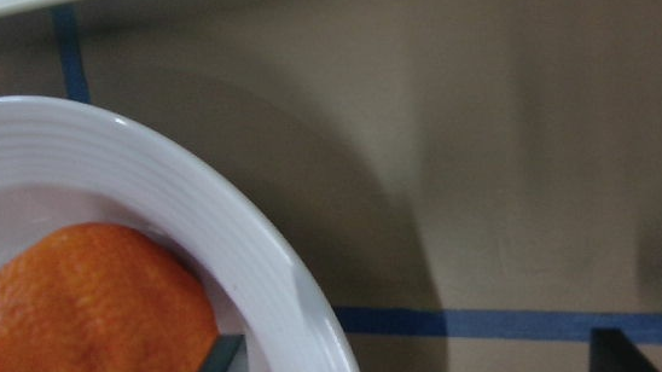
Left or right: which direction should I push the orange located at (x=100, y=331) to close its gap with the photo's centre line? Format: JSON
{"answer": "right"}
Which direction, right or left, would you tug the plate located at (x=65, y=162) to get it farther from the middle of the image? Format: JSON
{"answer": "left"}
